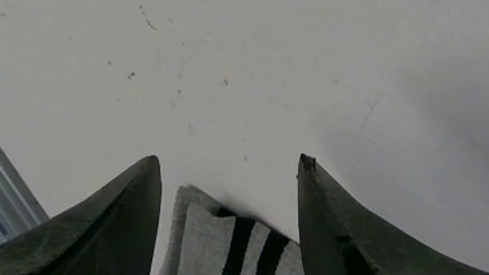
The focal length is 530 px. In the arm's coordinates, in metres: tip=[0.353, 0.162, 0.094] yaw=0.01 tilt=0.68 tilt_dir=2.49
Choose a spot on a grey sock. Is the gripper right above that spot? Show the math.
Grey sock: pixel (227, 263)
Going straight down, the gripper lands at: (344, 70)
Gap right in the image ~ -0.050 m
Gap up in the image ~ -0.118 m
Image right, in the arm's axes = (cos(yaw), sin(yaw)) = (cos(0.01), sin(0.01)) = (1.000, 0.010)
Image up, in the arm's axes = (-sin(yaw), cos(yaw)) = (-0.010, 1.000)
Move = gap right * image right + gap up * image up = -0.050 * (1.000, 0.010) + (-0.118) * (-0.010, 1.000) = (-0.049, -0.118) m
New position = tip + move = (0.353, 0.162) + (-0.049, -0.118) = (0.304, 0.044) m
Distance to move = sqrt((-0.049)**2 + (-0.118)**2) = 0.128 m
Lined up (within 0.02 m)? 0.128 >= 0.02, so no
